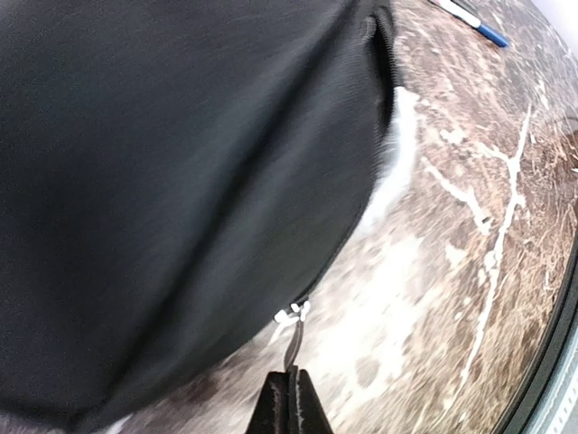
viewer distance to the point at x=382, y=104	167 mm
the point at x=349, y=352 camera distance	140 mm
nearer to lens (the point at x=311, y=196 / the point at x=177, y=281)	the point at x=177, y=281
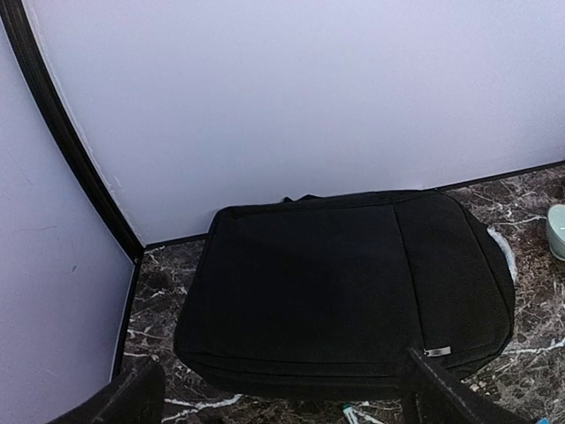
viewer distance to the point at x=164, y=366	390 mm
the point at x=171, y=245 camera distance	593 mm
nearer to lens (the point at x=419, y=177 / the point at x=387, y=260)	the point at x=387, y=260
